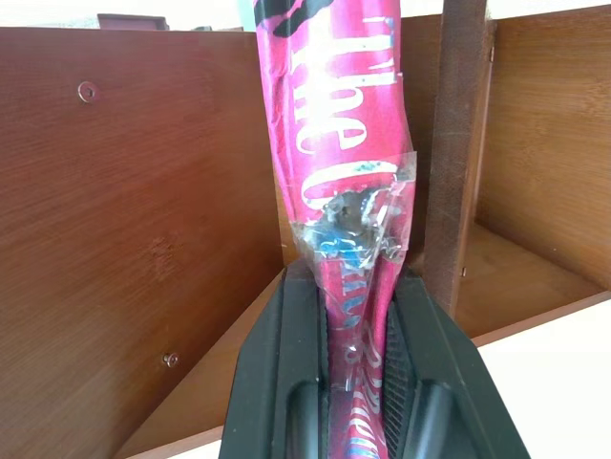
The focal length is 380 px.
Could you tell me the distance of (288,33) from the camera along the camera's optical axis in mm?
65

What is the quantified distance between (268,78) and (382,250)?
3.7 cm

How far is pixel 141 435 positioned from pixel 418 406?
0.610ft

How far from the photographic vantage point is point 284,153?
2.77 inches

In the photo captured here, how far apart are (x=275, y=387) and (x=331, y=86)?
0.050m

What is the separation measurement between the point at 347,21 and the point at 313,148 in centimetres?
2.1

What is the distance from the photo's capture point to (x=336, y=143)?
63 millimetres

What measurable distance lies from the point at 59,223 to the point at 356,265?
131 millimetres

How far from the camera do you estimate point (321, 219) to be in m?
0.067

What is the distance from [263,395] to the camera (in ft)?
0.195

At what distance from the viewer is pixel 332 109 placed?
63mm

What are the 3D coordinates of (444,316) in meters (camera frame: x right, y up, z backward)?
(0.025, -0.016, -0.069)

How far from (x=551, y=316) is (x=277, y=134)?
0.242 m

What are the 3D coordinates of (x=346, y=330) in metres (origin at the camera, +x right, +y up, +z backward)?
(0.008, -0.019, -0.071)

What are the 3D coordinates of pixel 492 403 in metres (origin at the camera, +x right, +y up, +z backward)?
(0.030, -0.027, -0.059)

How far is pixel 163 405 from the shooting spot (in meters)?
0.211

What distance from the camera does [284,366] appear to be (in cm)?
6.1

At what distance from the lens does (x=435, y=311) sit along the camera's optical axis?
0.227 ft
